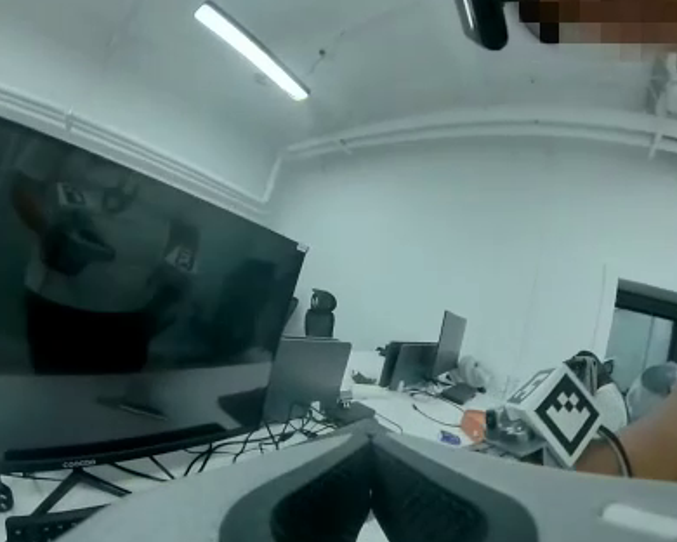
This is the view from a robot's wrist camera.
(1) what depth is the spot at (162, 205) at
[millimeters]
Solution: Approx. 287 millimeters
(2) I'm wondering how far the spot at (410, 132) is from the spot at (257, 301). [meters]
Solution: Approx. 2.547 meters
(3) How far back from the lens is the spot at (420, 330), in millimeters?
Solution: Approx. 2144 millimeters
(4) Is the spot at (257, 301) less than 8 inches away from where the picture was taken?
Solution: Nope
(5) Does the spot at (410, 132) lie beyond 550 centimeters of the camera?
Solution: Nope
